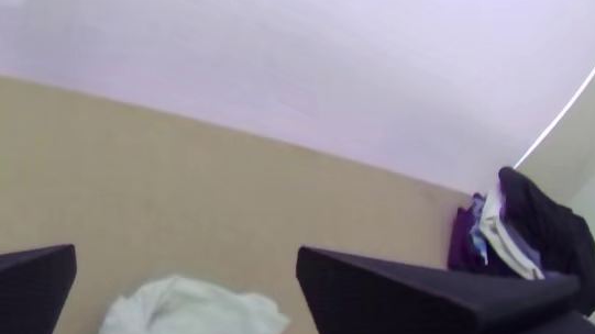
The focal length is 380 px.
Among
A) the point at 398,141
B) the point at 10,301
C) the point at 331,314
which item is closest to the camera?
the point at 10,301

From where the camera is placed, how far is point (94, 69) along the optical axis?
1.600 ft

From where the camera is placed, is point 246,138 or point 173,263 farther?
point 246,138

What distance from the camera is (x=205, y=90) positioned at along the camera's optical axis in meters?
0.583

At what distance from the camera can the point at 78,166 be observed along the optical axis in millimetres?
323

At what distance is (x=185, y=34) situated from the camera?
50.1 cm

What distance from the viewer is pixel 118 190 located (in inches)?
13.17

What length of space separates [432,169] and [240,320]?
0.782 meters

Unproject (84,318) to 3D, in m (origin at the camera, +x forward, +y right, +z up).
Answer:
(0.237, -0.154, -0.118)

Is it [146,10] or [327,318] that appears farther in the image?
[146,10]

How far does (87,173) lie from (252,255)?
0.186 m

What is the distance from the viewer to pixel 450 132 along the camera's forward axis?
87.1 cm

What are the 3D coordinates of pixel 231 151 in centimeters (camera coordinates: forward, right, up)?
(47.4, -8.3, 2.0)

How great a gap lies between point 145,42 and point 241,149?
0.209 meters

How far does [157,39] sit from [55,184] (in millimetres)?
282

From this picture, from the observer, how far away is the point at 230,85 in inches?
23.20

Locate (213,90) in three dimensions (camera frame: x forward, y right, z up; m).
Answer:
(0.588, -0.131, 0.123)

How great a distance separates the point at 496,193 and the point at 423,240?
0.162 meters

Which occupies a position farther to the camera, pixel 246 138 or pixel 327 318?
pixel 246 138

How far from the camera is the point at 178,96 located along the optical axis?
0.575m

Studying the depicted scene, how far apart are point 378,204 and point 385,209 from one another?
0.014 m

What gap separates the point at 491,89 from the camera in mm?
811

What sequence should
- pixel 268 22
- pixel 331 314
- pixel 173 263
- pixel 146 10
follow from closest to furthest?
pixel 331 314 < pixel 173 263 < pixel 146 10 < pixel 268 22
